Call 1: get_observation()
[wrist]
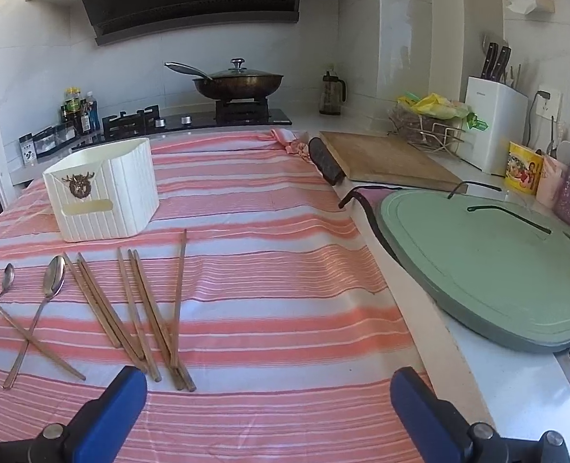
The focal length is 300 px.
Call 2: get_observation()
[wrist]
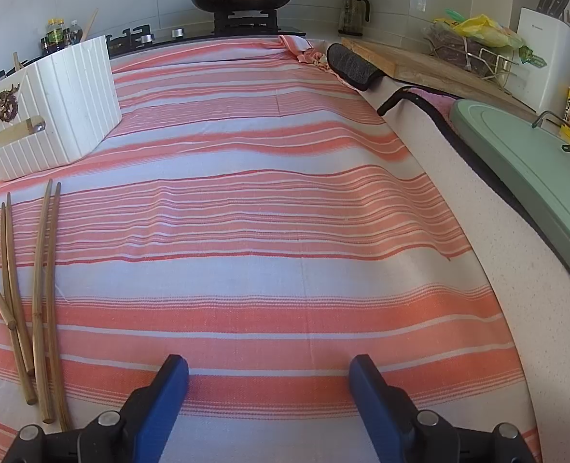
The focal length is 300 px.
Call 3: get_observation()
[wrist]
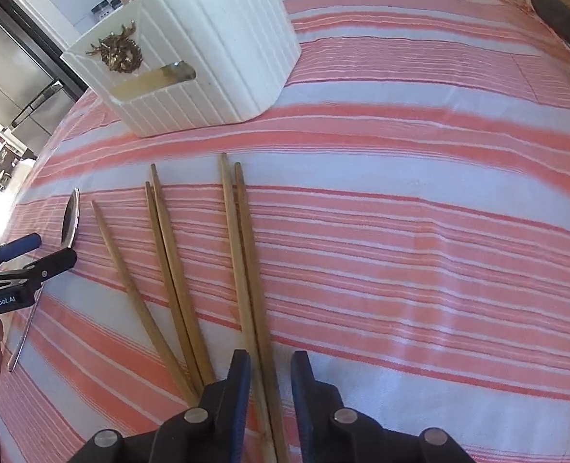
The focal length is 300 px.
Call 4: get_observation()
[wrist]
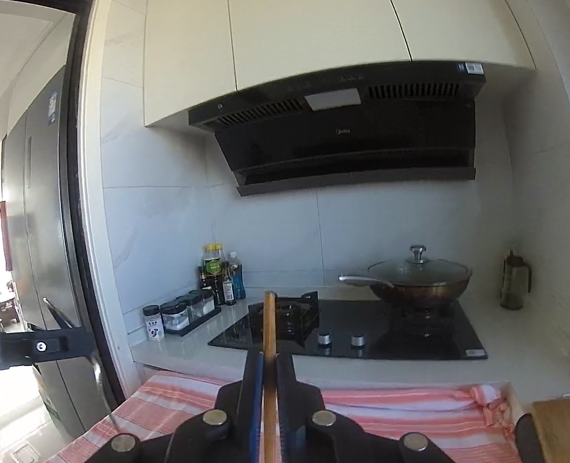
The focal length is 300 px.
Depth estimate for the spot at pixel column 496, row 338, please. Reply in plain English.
From where the picture was taken, the spot at pixel column 496, row 338 is about 606 mm away.
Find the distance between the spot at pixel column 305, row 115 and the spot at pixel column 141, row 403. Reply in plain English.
Measured in 3D, the distance from the spot at pixel column 305, row 115 to the spot at pixel column 141, row 403 is 954 mm.
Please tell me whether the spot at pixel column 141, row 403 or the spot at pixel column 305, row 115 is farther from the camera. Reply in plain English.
From the camera's viewpoint, the farther of the spot at pixel column 141, row 403 and the spot at pixel column 305, row 115 is the spot at pixel column 305, row 115.
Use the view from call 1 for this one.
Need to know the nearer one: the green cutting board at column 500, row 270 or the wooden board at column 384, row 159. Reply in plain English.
Looking at the green cutting board at column 500, row 270 and the wooden board at column 384, row 159, the camera sits closer to the green cutting board.
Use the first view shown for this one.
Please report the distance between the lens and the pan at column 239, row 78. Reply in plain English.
The distance from the camera to the pan at column 239, row 78 is 866 mm.
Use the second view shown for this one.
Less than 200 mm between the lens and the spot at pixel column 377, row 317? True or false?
True.
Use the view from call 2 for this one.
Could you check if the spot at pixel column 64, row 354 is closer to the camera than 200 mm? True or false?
True.
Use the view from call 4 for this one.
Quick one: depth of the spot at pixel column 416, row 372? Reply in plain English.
The camera depth at the spot at pixel column 416, row 372 is 539 mm.
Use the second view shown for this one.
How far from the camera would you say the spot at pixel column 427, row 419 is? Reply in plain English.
The camera is separated from the spot at pixel column 427, row 419 by 65 mm.
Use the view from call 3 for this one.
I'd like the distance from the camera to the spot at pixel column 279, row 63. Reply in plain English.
The estimated depth of the spot at pixel column 279, row 63 from the camera is 209 mm.
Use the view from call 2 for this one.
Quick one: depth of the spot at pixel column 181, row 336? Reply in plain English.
Judging by eye, the spot at pixel column 181, row 336 is 121 mm from the camera.
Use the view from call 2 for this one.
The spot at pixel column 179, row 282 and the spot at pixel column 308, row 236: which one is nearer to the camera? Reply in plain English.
Of the spot at pixel column 179, row 282 and the spot at pixel column 308, row 236, the one in front from the camera's view is the spot at pixel column 179, row 282.
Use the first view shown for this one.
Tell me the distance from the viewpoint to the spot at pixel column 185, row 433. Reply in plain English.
From where the picture was taken, the spot at pixel column 185, row 433 is about 165 mm away.
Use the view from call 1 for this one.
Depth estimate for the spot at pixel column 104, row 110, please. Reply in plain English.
Looking through the camera, the spot at pixel column 104, row 110 is about 1172 mm away.
